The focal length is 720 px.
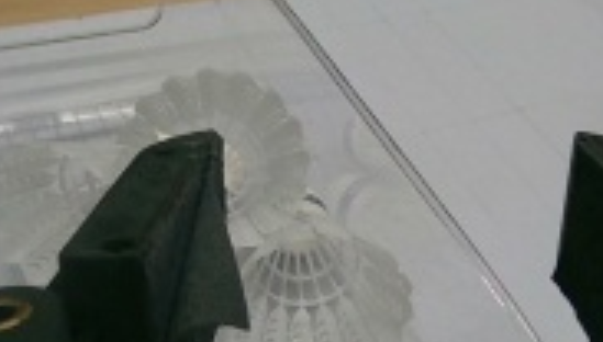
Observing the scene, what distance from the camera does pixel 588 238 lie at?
10.0cm

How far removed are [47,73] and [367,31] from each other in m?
0.179

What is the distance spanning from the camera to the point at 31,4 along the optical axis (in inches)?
18.12

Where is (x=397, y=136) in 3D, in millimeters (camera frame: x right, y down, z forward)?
(49, -17, 362)

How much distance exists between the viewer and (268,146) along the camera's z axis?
0.261 metres

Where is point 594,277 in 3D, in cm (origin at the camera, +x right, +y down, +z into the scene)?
(4.2, 1.5, 9.8)

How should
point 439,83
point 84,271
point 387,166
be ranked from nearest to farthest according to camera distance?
1. point 84,271
2. point 387,166
3. point 439,83

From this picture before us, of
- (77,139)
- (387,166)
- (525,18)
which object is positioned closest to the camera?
(387,166)

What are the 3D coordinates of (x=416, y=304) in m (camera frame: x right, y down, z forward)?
(0.039, 0.045, 0.238)

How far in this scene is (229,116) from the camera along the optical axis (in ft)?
0.853

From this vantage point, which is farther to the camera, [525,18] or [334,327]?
[525,18]

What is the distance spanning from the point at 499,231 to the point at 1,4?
0.329m

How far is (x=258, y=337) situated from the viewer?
25.4 cm

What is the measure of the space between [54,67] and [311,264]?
20.8 centimetres

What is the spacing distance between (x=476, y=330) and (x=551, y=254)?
12.6 centimetres

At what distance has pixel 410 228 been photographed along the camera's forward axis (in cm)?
23.8

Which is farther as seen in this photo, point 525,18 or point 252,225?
point 525,18

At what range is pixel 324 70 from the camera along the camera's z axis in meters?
0.270

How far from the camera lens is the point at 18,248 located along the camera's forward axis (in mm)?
278

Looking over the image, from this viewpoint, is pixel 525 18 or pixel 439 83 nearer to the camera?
pixel 439 83

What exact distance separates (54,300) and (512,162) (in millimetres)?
307

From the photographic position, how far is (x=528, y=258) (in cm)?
30.7

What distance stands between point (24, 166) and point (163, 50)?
154mm
